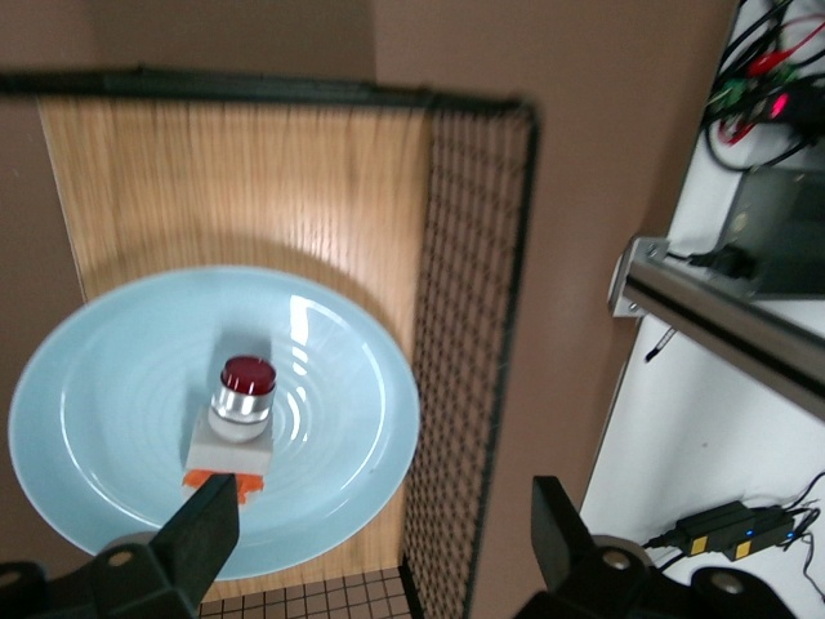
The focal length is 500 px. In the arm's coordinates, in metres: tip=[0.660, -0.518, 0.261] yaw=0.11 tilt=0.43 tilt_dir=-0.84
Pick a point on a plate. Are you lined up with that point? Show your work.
Plate: at (105, 427)
Going straight down, the gripper lands at: (341, 353)
Offset right in the image ≈ -0.118 m
Offset up in the image ≈ -0.023 m
Image right, in the arm's axes = (cos(yaw), sin(yaw)) = (cos(0.11), sin(0.11)) = (0.994, 0.110)
Image up, in the arm's axes = (-sin(yaw), cos(yaw)) = (-0.110, 0.994)
Move = offset right × image right + offset up × image up = -0.118 × (0.994, 0.110) + (-0.023) × (-0.110, 0.994) = (-0.115, -0.036) m
Target = tip + move = (0.660, -0.518) + (-0.115, -0.036) = (0.545, -0.554) m
Length of the move = √((-0.115)² + (-0.036)²) = 0.121 m
Lined up (within 0.02 m)? 0.121 ≥ 0.02, so no
